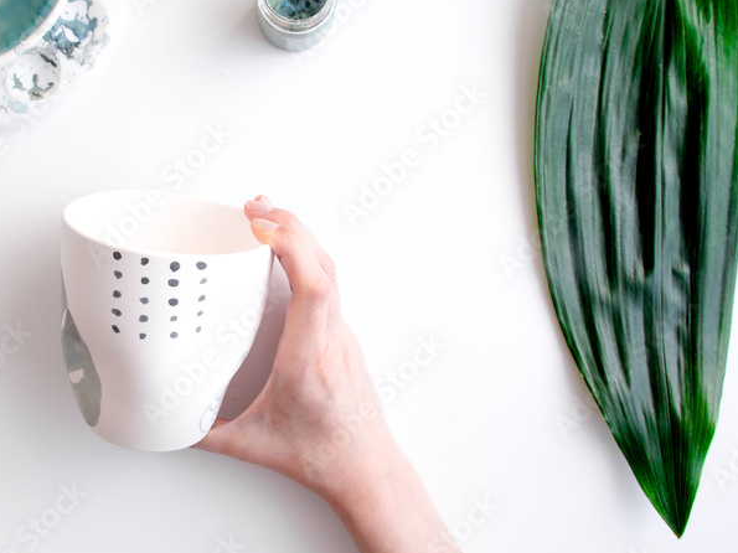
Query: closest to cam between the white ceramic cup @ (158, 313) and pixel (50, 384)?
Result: the white ceramic cup @ (158, 313)
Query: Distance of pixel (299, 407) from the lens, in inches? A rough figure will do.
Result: approximately 14 in
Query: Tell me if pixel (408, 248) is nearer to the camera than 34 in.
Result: yes
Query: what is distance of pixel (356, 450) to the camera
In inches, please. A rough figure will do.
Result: approximately 15 in
